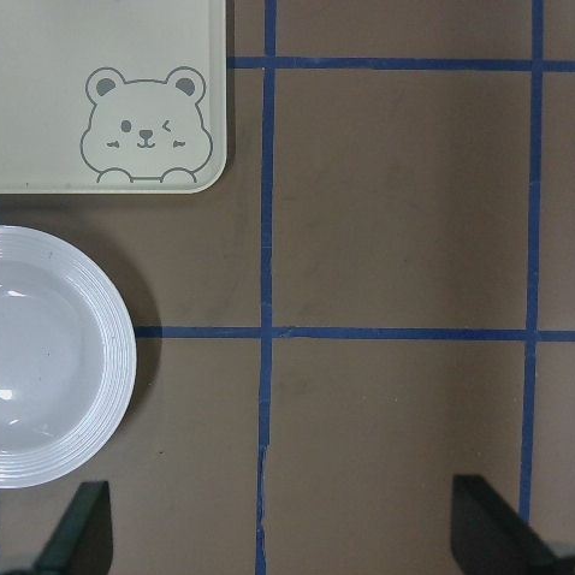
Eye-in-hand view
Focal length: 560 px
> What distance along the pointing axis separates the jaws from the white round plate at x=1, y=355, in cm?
33.7 cm
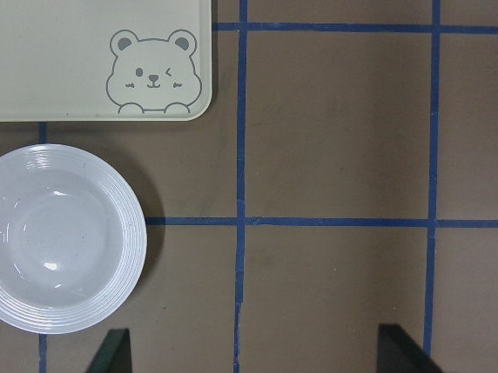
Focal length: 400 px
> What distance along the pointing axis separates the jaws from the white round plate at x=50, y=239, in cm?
33.7 cm
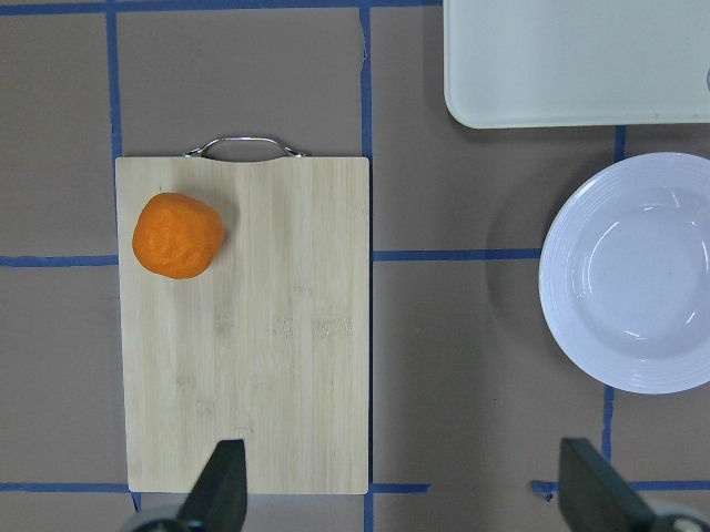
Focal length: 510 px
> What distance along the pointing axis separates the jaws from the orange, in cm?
27.0 cm
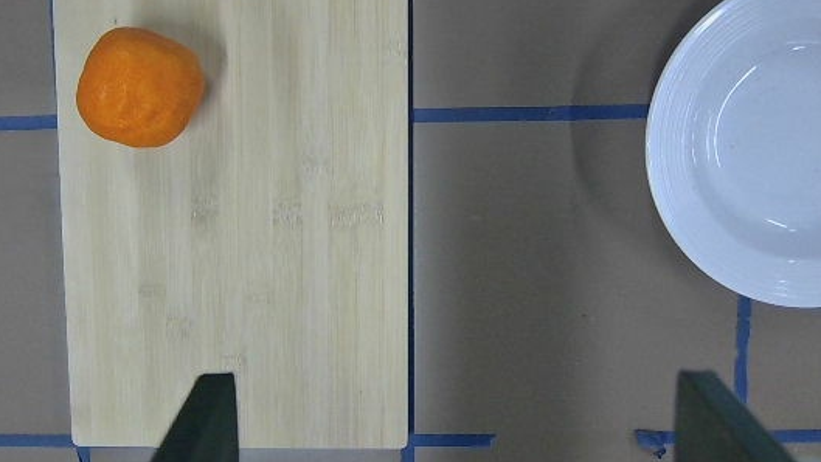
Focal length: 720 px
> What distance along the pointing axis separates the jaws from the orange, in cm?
27.0 cm
